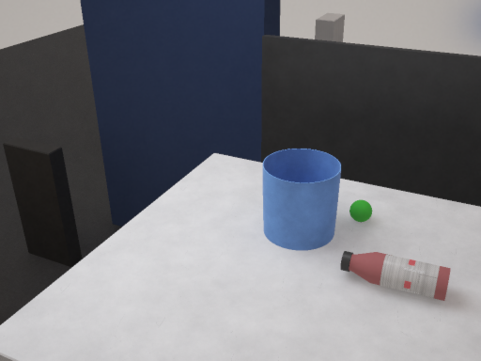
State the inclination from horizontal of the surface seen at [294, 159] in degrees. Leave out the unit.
90
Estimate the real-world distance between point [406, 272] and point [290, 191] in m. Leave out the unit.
0.209
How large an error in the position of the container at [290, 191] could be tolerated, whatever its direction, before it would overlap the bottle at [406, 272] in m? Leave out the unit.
0.062
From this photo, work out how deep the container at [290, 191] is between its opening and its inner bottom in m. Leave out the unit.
0.121
